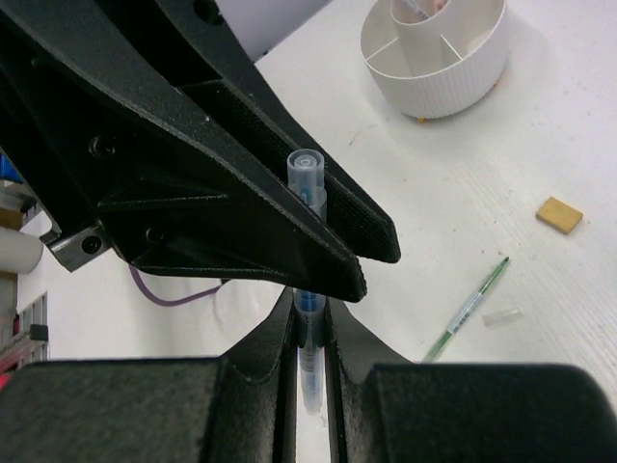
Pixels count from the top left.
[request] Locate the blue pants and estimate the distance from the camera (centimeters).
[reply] no blue pants visible
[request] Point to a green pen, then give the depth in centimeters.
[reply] (469, 307), 36.7 cm
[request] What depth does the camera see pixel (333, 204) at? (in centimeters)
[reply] roughly 9.5 cm
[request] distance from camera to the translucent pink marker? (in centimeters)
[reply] not in the image
